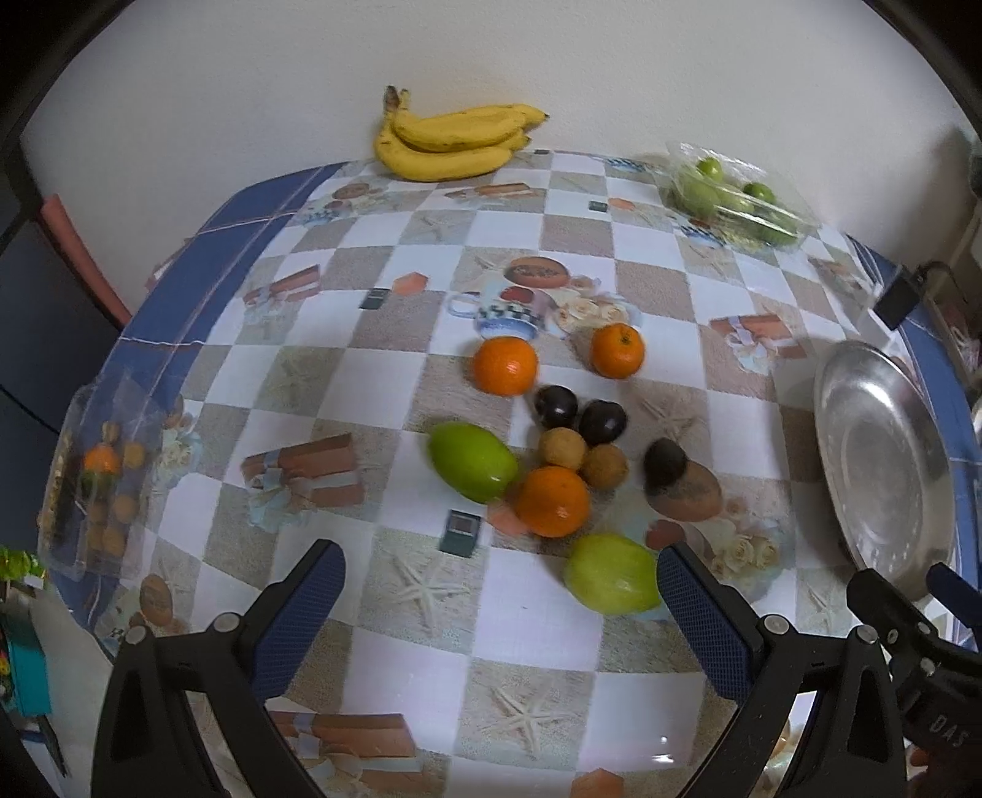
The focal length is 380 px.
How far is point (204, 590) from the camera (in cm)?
18.7
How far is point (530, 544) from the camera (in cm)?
19.8
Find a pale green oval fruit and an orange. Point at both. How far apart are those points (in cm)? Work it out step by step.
Pale green oval fruit: at (472, 461), depth ≈ 19.0 cm
Orange: at (553, 497), depth ≈ 18.0 cm
Difference across the image ≈ 4.4 cm
Depth difference = 19.0 − 18.0 = 1.0 cm
Distance = √(difference across the image² + depth difference²) = √(4.4² + 1.0²) = 4.5 cm
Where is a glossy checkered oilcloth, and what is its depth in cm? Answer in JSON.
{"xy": [523, 691], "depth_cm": 16.2}
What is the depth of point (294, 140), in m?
0.408
